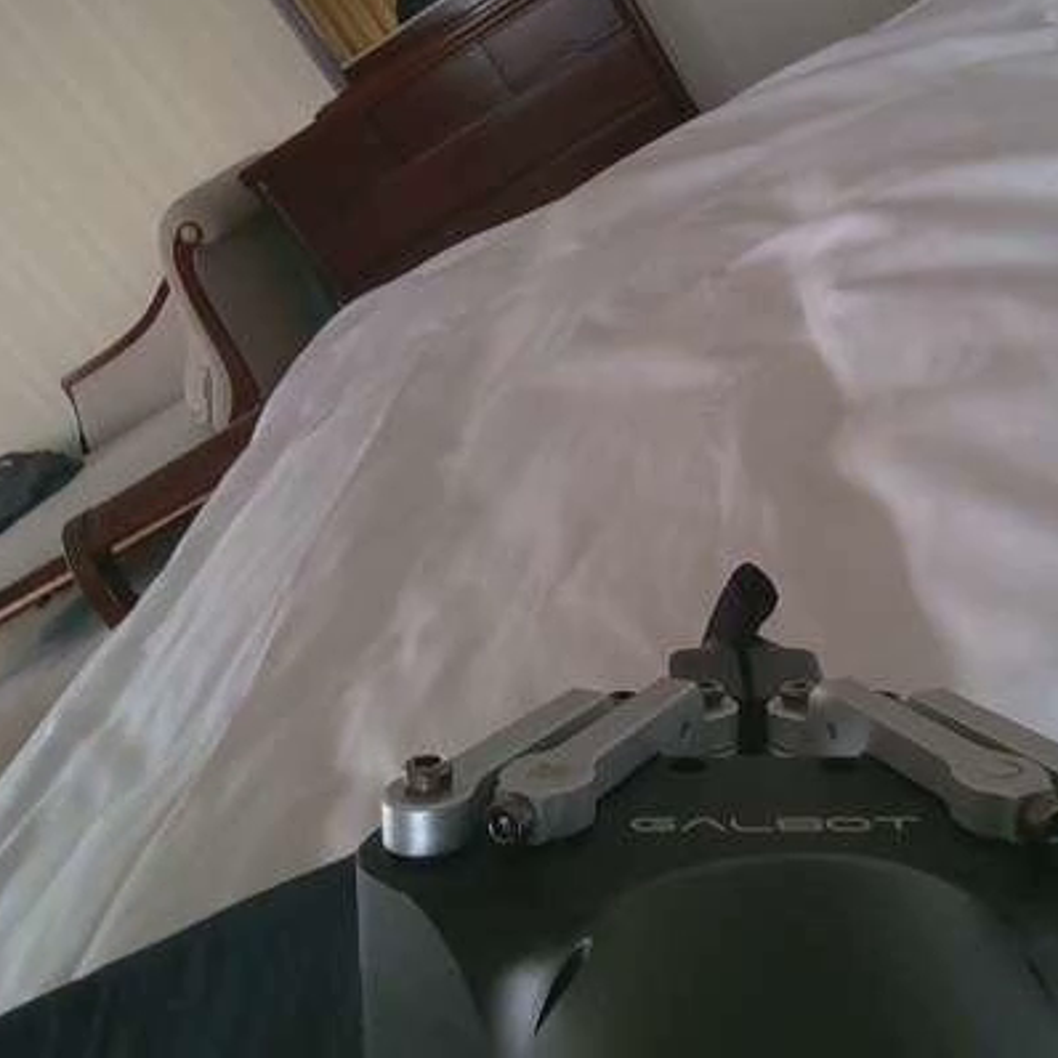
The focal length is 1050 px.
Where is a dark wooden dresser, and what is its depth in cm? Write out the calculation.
Location: (495, 112)
Endpoints: (284, 219), (647, 30)
Span in the image = sqrt((647 - 284)**2 + (219 - 30)**2) = 409 px
True span ~ 112.7 cm
Distance = focal length * true span / span in the image = 1050 * 112.7 / 409 = 289.3 cm
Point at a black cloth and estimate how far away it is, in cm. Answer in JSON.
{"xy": [17, 479], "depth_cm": 320.6}
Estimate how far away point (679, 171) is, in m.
1.102
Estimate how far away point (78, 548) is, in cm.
158.5
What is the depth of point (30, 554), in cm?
303.2
